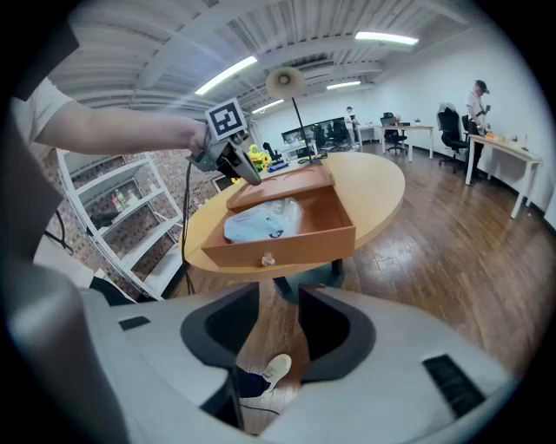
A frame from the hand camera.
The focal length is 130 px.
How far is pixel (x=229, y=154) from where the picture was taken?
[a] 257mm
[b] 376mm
[a]

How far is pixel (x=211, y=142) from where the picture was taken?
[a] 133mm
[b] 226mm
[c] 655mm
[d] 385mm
[b]

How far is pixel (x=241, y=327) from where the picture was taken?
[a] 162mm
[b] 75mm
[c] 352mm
[b]

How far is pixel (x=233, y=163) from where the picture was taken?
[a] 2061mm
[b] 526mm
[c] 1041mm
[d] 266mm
[d]

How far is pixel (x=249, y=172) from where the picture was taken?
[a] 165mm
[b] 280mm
[b]

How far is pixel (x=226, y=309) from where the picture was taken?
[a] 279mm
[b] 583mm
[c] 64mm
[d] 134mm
[c]

